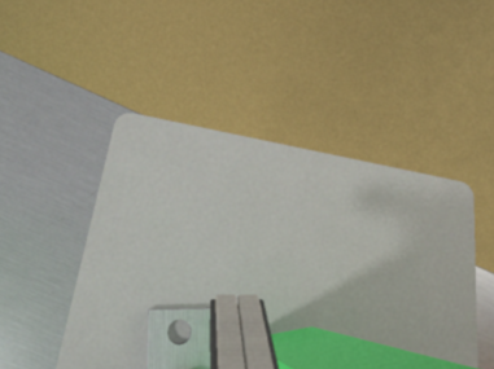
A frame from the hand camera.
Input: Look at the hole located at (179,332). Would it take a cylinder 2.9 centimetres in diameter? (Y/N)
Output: N
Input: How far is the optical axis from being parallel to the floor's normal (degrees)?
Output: 20
